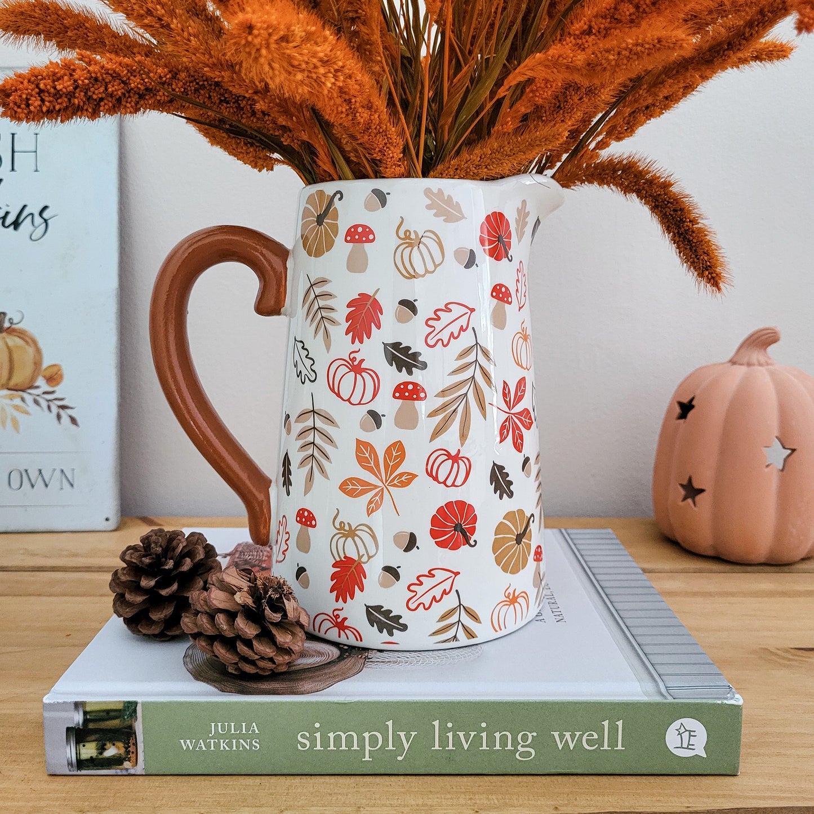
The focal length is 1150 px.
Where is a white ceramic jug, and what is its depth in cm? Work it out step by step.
Location: (388, 406)
Edges: (362, 181), (418, 647)
Apparent size = sqrt((418 - 362)^2 + (647 - 181)^2) = 469 px
True size ≈ 18.8 cm
Distance from the camera = focal length * true size / apparent size = 1150 * 18.8 / 469 = 46.1 cm
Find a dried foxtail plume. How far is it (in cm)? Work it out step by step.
Location: (662, 209)
Edges: (596, 159), (727, 274)
Apparent size = sqrt((727 - 596)^2 + (274 - 159)^2) = 174 px
True size ≈ 7.7 cm
Distance from the camera = focal length * true size / apparent size = 1150 * 7.7 / 174 = 50.9 cm
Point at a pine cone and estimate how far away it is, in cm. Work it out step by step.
Location: (248, 621)
Edges: (190, 600), (305, 642)
Apparent size = sqrt((305 - 190)^2 + (642 - 600)^2) = 122 px
True size ≈ 4.7 cm
Distance from the camera = focal length * true size / apparent size = 1150 * 4.7 / 122 = 44.3 cm
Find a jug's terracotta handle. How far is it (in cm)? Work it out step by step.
Location: (181, 358)
Edges: (206, 228), (257, 543)
Apparent size = sqrt((257 - 206)^2 + (543 - 228)^2) = 319 px
True size ≈ 13.8 cm
Distance from the camera = focal length * true size / apparent size = 1150 * 13.8 / 319 = 49.7 cm
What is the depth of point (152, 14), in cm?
38.5
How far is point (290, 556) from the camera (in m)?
0.48
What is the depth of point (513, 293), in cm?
47.1
